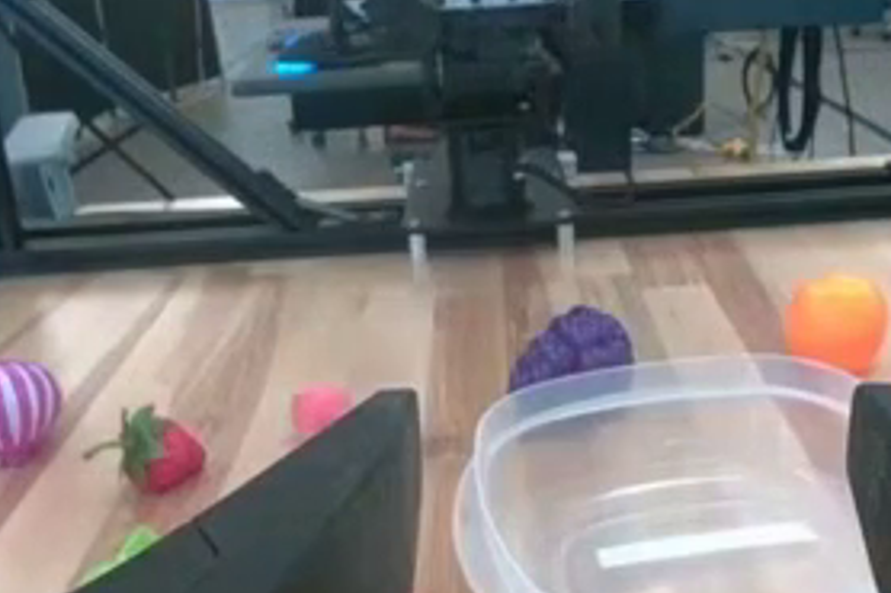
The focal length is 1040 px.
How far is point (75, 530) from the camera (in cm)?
44.2
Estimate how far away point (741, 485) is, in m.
0.436
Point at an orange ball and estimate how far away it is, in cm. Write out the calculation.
Position in the image: (838, 318)
Opposite edges: (792, 304), (887, 336)
Span in pixels = √((887 − 792)² + (336 − 304)²) = 100 px
True span ≈ 5.0 cm
Depth = focal length × true span ÷ span in pixels = 1040 × 5.0 ÷ 100 = 52.0 cm
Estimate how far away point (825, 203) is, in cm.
78.7
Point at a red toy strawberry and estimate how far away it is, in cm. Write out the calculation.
Position in the image: (161, 447)
Opposite edges: (123, 433), (194, 477)
Span in pixels = √((194 − 123)² + (477 − 433)²) = 84 px
True span ≈ 3.7 cm
Depth = focal length × true span ÷ span in pixels = 1040 × 3.7 ÷ 84 = 45.8 cm
